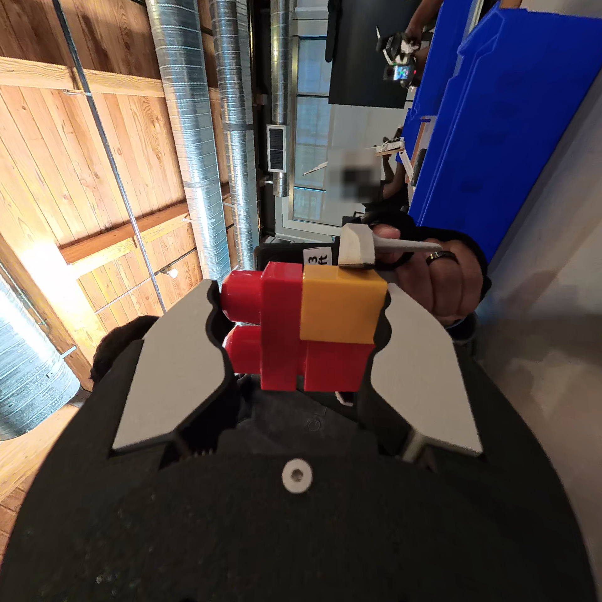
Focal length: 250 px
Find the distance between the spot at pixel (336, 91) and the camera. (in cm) 322.0 cm
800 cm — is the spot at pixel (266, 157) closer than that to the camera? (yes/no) yes
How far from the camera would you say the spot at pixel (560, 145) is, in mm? 254 mm
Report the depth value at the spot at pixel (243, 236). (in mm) 3876 mm
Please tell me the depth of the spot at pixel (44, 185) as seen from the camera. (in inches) 79.7 in
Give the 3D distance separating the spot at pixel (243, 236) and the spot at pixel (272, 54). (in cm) 261.4 cm
